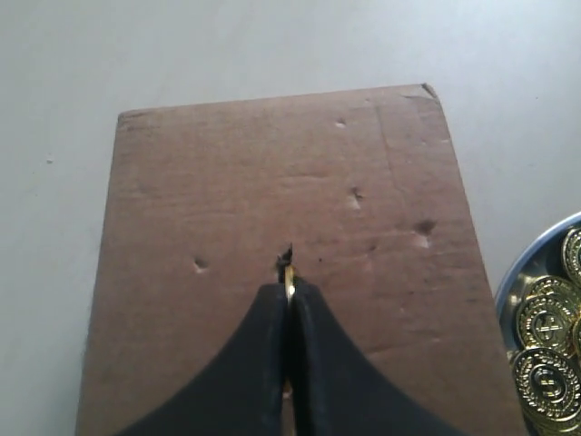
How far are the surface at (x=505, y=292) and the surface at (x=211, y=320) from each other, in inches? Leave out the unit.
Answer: 6.4
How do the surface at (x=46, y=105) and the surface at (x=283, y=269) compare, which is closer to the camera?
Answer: surface at (x=283, y=269)
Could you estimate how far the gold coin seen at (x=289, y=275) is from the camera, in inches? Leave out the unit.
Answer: 5.8
